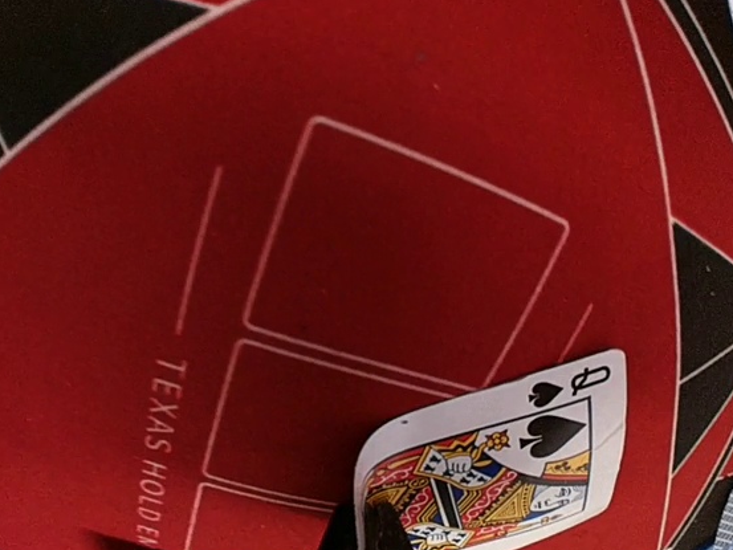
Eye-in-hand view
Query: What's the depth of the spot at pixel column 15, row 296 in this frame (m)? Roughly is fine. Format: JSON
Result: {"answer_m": 0.06}
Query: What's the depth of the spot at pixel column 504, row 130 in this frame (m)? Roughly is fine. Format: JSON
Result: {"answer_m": 0.06}
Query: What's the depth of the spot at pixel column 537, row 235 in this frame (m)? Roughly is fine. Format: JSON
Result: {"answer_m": 0.07}
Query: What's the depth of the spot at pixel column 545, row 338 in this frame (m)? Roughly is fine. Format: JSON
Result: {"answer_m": 0.08}
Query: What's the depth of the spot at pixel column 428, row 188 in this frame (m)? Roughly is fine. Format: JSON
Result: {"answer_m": 0.07}
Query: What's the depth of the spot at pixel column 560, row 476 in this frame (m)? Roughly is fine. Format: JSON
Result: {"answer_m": 0.09}
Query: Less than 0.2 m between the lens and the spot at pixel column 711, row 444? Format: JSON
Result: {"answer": true}
